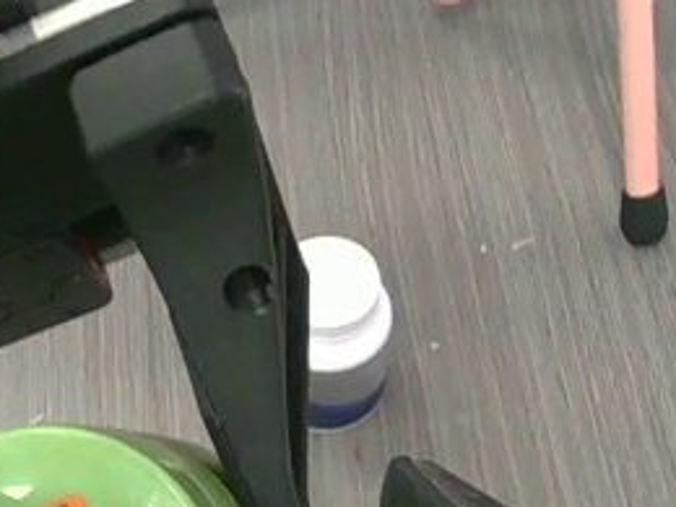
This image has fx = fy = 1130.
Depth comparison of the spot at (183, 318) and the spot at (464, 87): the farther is the spot at (464, 87).
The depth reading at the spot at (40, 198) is 17.8 centimetres.
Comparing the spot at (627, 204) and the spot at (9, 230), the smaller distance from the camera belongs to the spot at (9, 230).
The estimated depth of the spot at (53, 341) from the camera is 51.0 centimetres.
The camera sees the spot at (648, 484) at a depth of 48.1 centimetres.
